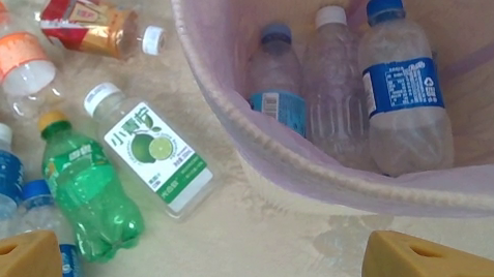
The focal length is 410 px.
To keep the white ribbed cap seen at (331, 12) in the shot while discarding one half, right or left, which half goes?
left
To centre the white ribbed cap seen at (331, 12) in the next shot, should the wrist yaw right or left?
right
To keep clear of the blue-capped bottle seen at (274, 84), which way should the gripper head, right or left, from the camera's view?
left
